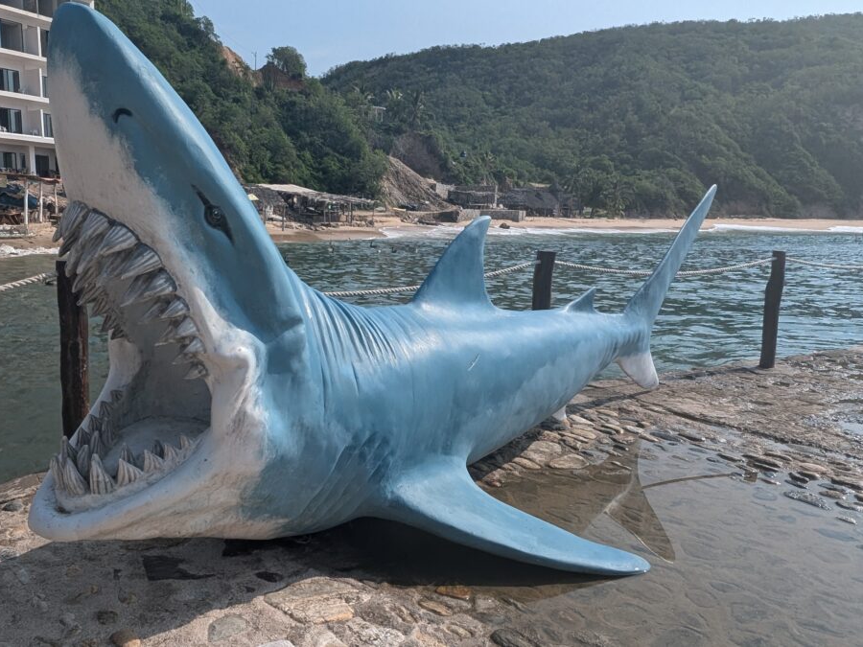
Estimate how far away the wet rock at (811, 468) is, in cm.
464.1
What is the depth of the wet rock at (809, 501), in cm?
412.9
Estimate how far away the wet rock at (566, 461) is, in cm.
466.0
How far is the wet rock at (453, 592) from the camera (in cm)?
290.0
